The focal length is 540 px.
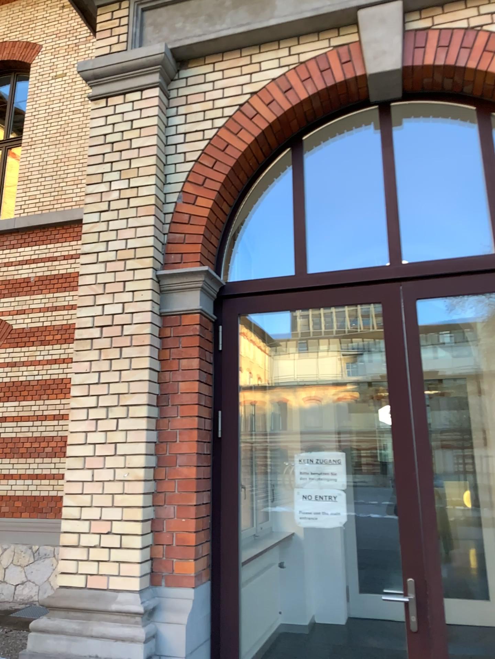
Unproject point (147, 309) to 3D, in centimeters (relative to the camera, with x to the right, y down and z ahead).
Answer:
(-59, -8, 325)

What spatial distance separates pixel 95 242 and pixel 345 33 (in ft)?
6.90

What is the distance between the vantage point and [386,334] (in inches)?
126

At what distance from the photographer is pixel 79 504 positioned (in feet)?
10.1

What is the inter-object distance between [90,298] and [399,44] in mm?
2469

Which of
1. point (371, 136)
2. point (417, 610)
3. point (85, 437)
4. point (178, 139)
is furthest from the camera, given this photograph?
point (371, 136)

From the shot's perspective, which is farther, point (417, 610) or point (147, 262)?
point (147, 262)

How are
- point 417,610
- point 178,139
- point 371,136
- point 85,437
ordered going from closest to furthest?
point 417,610 → point 85,437 → point 178,139 → point 371,136

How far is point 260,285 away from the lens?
3.50m

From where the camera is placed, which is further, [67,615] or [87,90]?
[87,90]

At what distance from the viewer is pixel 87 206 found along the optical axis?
3.59m

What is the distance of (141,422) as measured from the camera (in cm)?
309

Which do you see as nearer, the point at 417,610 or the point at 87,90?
the point at 417,610

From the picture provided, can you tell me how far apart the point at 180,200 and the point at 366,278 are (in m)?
1.28

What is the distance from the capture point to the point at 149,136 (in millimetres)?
3576

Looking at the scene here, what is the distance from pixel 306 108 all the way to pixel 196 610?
3092 mm

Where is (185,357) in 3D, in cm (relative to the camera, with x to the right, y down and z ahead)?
(-36, 21, 326)

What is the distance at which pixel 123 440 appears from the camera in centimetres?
310

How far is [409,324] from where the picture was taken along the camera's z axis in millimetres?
3137

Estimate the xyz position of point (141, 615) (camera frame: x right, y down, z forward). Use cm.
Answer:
(-54, 150, 279)

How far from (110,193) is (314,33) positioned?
169 centimetres

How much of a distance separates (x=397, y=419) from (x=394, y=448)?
16 cm

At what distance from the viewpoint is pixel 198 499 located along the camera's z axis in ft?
10.3
